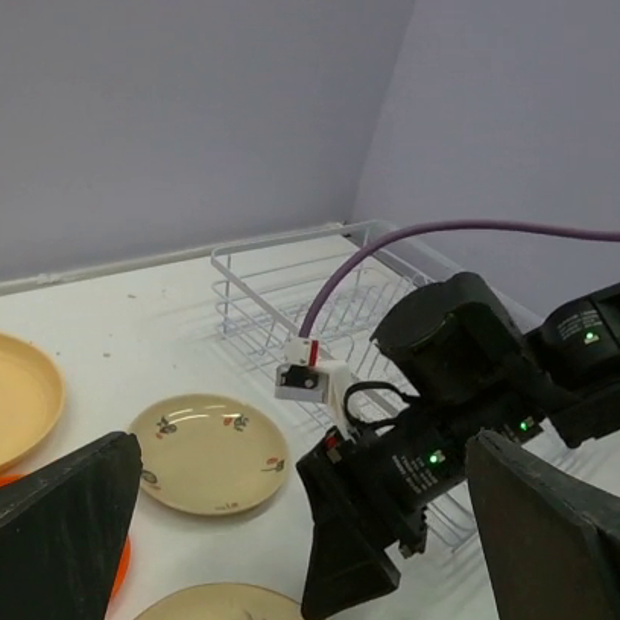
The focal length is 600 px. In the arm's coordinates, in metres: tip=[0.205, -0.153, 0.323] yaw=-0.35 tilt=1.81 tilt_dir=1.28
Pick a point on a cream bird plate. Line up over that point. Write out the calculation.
Cream bird plate: pixel (215, 455)
Where the gripper would land: below the picture
Error right in the picture ≈ -0.024 m
Error up in the picture ≈ 0.295 m
Picture right, in the arm's axes = (cos(yaw), sin(yaw)) = (cos(-0.35), sin(-0.35)) = (0.939, -0.343)
Picture up, in the arm's axes = (-sin(yaw), cos(yaw)) = (0.343, 0.939)
Move = error right × picture right + error up × picture up = -0.024 × (0.939, -0.343) + 0.295 × (0.343, 0.939) = (0.079, 0.285) m
New position = tip + move = (0.205, -0.153) + (0.079, 0.285) = (0.284, 0.132) m
Distance to move = √(0.079² + 0.285²) = 0.296 m
Lined up already (within 0.02 m)? 0.296 ≥ 0.02, so no
